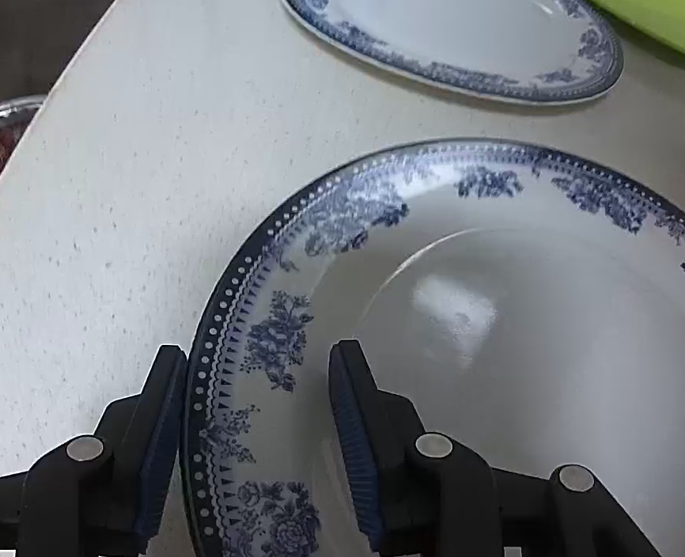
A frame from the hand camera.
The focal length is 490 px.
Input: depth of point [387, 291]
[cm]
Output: 14.7 centimeters or so.
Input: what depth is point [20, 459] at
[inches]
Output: That's 4.7 inches.
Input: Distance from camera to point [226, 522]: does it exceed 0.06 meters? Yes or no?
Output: Yes
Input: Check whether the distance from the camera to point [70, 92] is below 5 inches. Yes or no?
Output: No
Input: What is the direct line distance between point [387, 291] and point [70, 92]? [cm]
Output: Just about 18.4 centimeters.
